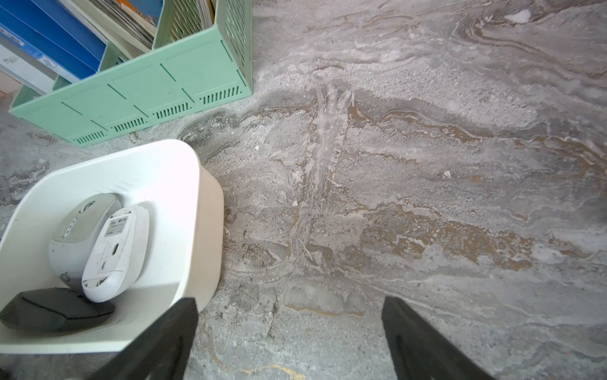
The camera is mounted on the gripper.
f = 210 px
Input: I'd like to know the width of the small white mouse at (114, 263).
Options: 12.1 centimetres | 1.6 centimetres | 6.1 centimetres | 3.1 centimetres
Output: 6.1 centimetres
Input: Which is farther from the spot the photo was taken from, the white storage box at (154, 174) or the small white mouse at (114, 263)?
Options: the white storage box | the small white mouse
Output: the white storage box
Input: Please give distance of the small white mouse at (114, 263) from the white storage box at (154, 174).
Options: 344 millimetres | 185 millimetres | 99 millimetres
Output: 99 millimetres
